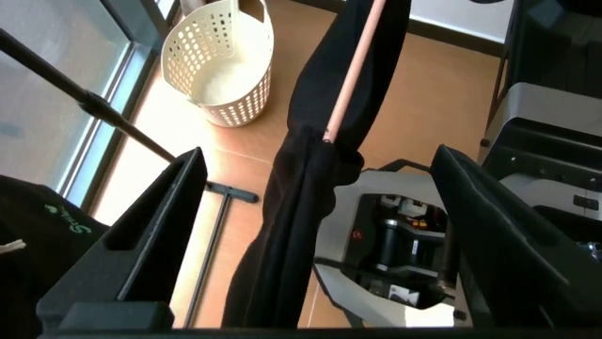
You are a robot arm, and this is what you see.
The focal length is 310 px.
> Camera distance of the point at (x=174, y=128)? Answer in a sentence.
In camera coordinates, the point at (x=174, y=128) has a depth of 1.34 m.
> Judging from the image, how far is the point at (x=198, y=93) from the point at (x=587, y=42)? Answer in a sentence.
The point at (x=198, y=93) and the point at (x=587, y=42) sit about 1.24 m from each other.
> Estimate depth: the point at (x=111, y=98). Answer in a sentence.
Judging by eye, the point at (x=111, y=98) is 1.32 m from the camera.
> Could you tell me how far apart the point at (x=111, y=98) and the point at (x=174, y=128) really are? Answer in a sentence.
The 3D distance between the point at (x=111, y=98) and the point at (x=174, y=128) comes to 0.30 m.
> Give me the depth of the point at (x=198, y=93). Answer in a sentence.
Measured from the camera, the point at (x=198, y=93) is 1.32 m away.
